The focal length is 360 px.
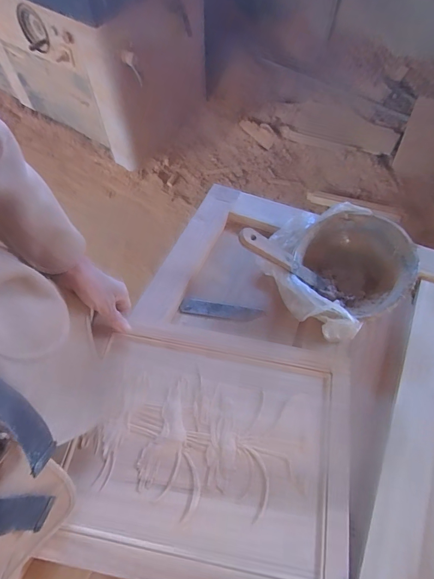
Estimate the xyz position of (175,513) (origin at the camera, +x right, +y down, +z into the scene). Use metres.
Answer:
(-0.048, 0.262, 0.412)

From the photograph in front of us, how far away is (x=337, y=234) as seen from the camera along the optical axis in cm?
59.5

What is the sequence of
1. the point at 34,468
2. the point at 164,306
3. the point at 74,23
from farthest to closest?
the point at 74,23, the point at 164,306, the point at 34,468

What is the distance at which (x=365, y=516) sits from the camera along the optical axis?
0.416m

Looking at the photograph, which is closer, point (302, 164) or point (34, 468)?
point (34, 468)

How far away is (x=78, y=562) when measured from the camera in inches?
15.13

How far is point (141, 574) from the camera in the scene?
38.2cm

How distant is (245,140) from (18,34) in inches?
40.46

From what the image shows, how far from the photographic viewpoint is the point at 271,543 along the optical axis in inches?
15.88

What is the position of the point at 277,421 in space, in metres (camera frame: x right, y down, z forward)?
(0.080, 0.175, 0.470)

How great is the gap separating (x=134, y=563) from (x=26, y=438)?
0.739 feet

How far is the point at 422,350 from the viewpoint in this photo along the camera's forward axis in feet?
1.706

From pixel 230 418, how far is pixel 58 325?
24.5cm

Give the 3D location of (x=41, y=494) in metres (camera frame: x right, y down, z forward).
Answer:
(-0.166, 0.195, 0.337)

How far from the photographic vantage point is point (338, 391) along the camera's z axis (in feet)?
1.617

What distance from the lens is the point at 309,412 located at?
478 mm

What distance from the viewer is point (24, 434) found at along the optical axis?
0.272 metres

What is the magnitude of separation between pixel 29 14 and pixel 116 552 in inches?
67.50

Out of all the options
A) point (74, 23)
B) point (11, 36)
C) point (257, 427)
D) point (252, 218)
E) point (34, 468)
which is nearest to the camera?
point (34, 468)

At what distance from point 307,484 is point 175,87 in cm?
175.0

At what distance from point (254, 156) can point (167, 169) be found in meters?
0.432

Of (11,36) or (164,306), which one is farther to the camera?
(11,36)

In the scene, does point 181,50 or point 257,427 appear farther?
point 181,50
